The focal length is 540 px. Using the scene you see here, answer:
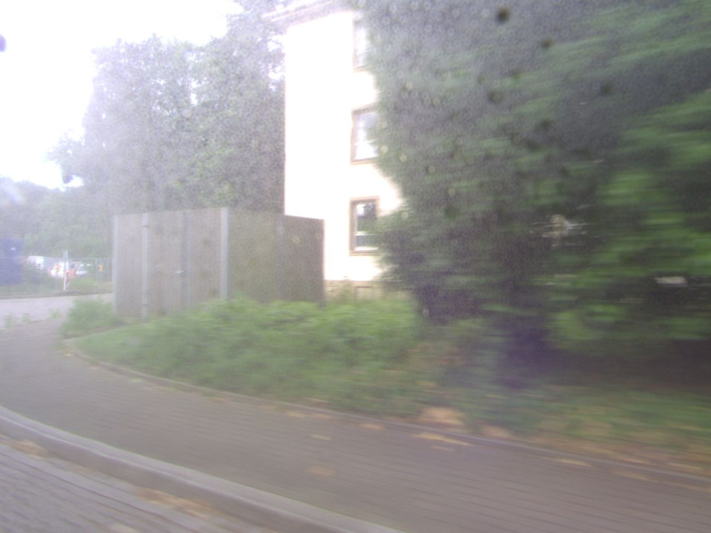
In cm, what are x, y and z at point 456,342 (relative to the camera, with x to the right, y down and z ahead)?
(139, 100, 734)

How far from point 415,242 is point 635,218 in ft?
7.53

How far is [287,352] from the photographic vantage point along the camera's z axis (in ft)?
23.2

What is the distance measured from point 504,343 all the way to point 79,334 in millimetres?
8698

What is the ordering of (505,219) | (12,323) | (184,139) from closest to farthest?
(505,219) < (12,323) < (184,139)

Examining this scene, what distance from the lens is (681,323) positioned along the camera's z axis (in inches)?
161

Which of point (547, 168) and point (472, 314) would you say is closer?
point (547, 168)

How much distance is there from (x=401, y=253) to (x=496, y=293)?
123 cm

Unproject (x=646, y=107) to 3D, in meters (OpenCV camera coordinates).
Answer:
(2.20, -1.16, 3.90)

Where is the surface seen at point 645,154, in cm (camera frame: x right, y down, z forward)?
(213, -79, 380)

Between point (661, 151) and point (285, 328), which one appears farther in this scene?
point (285, 328)

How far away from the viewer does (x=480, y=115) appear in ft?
14.1

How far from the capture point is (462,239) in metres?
4.89

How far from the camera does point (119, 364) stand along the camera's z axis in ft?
26.5

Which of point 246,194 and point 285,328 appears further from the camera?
point 246,194

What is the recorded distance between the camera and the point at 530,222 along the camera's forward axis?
14.8 feet

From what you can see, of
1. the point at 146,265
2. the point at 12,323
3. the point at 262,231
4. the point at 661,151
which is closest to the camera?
the point at 661,151

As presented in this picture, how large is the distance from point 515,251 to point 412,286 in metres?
1.25

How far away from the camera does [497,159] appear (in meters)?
4.30

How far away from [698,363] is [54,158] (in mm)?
89892

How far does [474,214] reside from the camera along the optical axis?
4.41m

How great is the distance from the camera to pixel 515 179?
4292 mm

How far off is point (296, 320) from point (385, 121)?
14.2 ft
